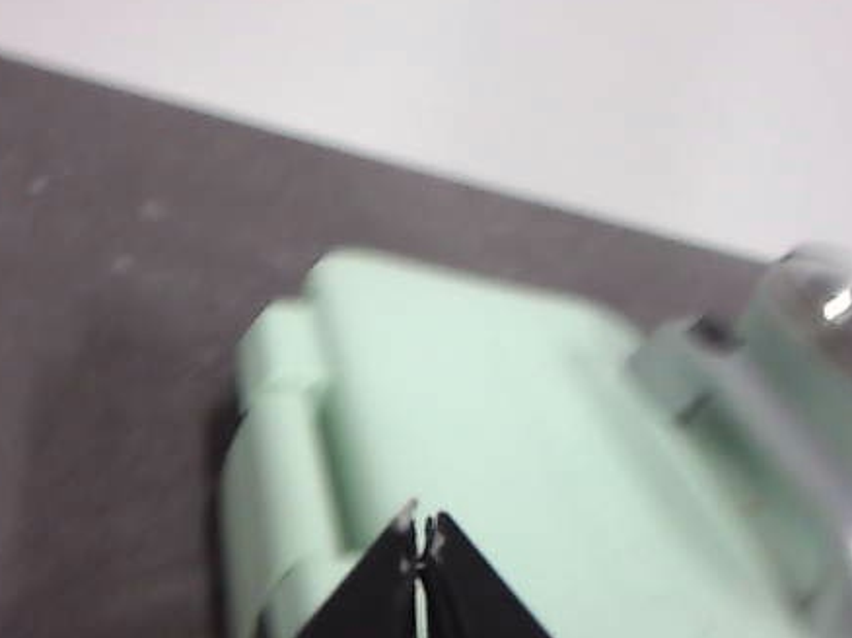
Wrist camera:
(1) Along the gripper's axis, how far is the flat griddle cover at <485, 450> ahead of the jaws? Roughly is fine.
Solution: 16 centimeters.
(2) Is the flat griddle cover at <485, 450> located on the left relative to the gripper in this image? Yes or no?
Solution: No.
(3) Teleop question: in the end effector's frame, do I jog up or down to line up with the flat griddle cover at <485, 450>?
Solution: Down.
